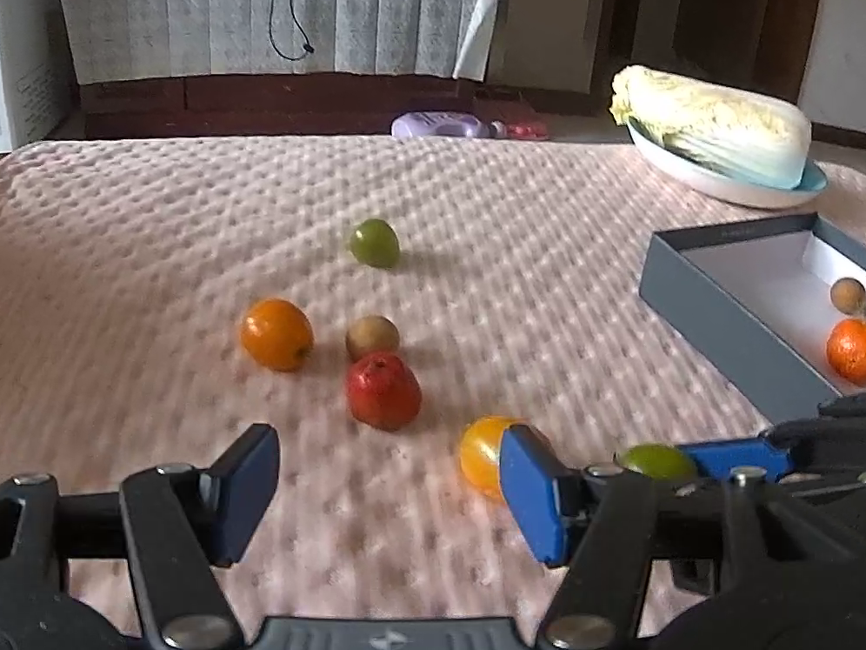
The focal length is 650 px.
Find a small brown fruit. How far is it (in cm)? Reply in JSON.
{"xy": [370, 336], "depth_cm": 29.6}
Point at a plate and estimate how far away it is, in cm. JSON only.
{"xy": [694, 175], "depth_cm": 48.5}
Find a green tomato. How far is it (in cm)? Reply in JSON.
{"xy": [375, 246], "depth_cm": 37.2}
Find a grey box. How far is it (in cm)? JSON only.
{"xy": [694, 270], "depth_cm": 31.6}
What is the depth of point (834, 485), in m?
0.14
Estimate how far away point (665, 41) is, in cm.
330.6
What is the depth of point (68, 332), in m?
0.30
